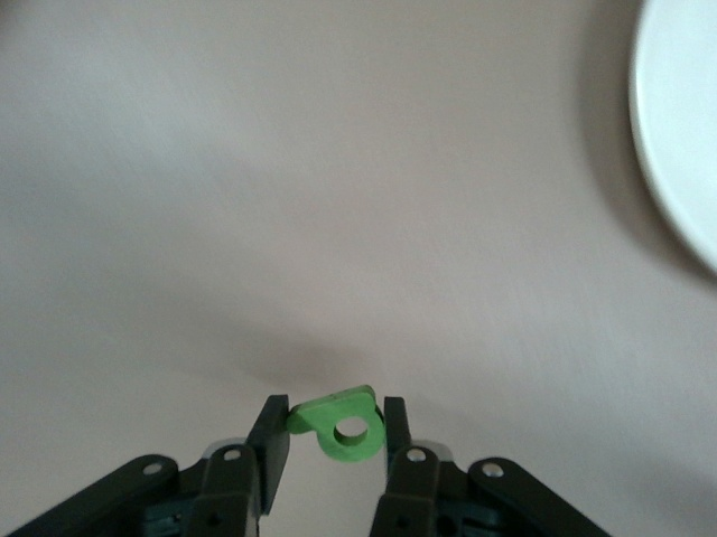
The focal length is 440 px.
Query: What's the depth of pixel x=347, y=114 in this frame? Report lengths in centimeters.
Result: Looks like 20 cm.
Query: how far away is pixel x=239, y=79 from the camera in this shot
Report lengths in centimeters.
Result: The depth is 19 cm.
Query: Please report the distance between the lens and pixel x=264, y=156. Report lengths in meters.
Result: 0.20 m from the camera.
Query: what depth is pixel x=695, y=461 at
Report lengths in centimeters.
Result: 21 cm or so.
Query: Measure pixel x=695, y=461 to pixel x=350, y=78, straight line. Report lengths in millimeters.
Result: Estimated: 242 mm.
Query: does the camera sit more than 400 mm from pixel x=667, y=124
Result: nope
